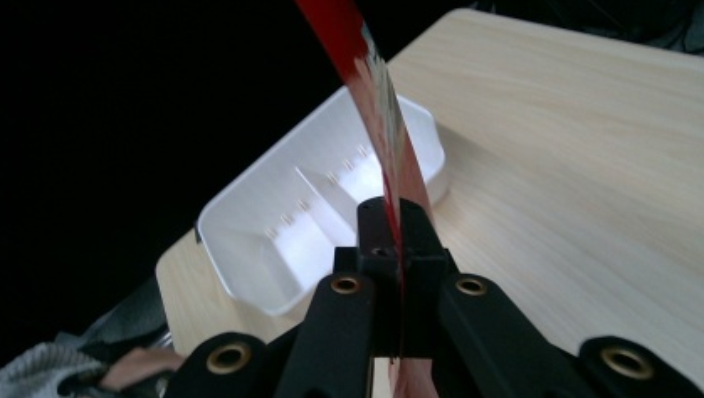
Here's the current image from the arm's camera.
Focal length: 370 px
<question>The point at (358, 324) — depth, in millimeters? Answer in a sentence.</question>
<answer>The estimated depth of the point at (358, 324) from the camera is 61 millimeters.</answer>
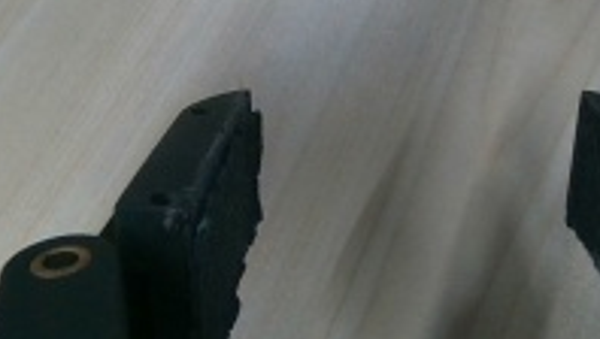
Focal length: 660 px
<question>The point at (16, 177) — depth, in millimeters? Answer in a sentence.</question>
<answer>The estimated depth of the point at (16, 177) from the camera is 154 millimeters.</answer>
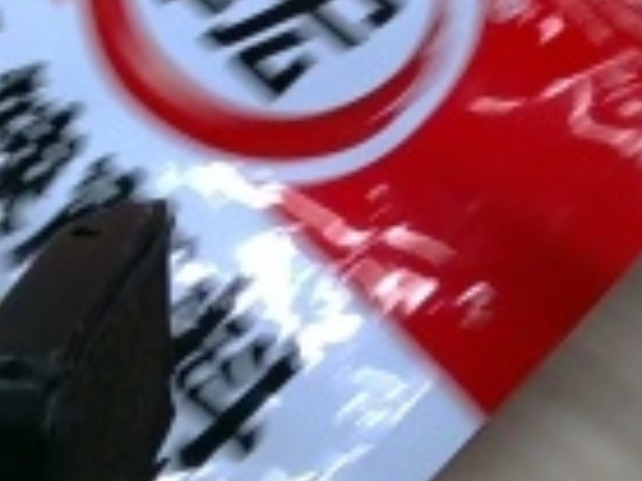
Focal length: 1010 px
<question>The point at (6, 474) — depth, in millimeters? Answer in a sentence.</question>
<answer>The estimated depth of the point at (6, 474) from the camera is 70 millimeters.</answer>
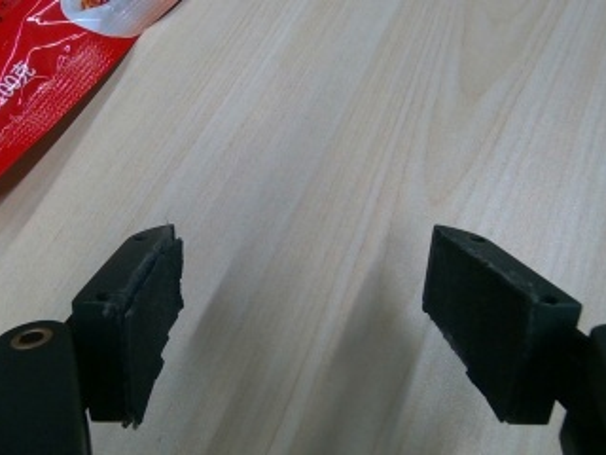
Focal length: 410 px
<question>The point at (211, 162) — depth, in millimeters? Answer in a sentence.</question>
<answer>The estimated depth of the point at (211, 162) from the camera is 134 millimeters.</answer>
